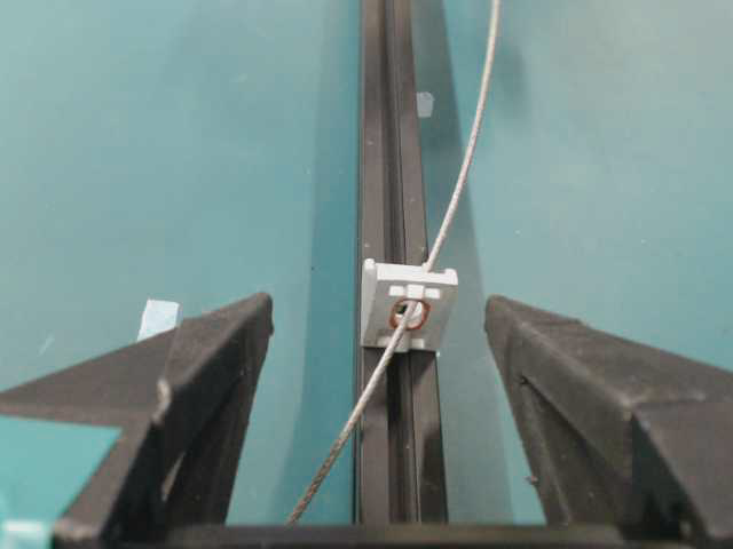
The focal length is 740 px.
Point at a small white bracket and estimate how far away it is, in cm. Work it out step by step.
Pixel: (391, 286)
Endpoints: (361, 302), (449, 313)
Span in the image = sqrt((449 - 361)^2 + (313 - 302)^2) = 89 px
True span: about 2.2 cm
Depth = focal length * true span / span in the image = 740 * 2.2 / 89 = 18.3 cm
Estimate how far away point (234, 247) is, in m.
0.257
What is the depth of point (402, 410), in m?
0.185
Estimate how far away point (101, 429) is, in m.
0.074
